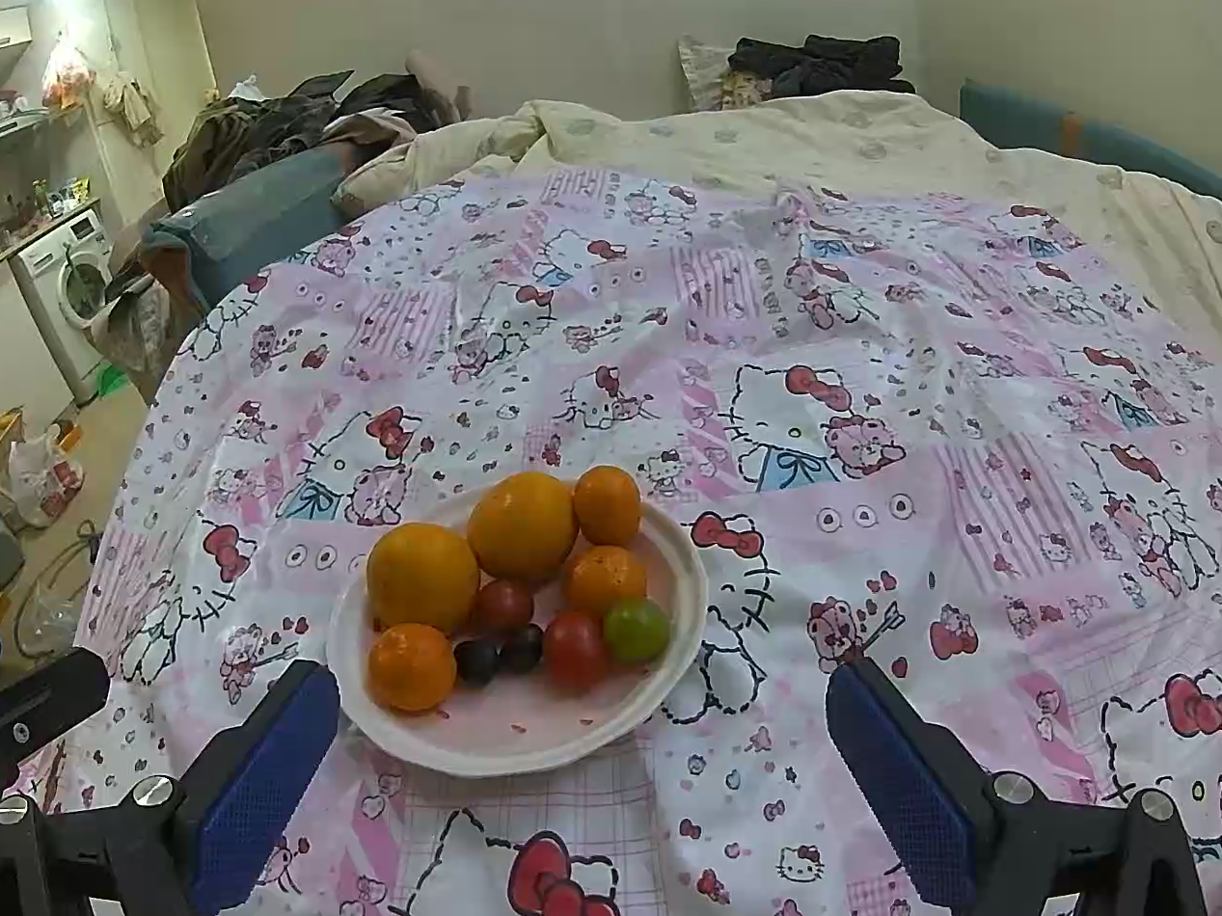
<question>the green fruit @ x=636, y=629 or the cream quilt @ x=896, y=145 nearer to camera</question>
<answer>That would be the green fruit.</answer>
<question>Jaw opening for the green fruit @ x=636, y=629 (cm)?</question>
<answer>It's about 3.1cm across.</answer>
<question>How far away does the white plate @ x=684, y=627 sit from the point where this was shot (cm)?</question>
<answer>27.4cm or so.</answer>
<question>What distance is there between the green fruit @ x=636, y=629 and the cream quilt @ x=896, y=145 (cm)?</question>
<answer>About 113.2cm, straight-line.</answer>
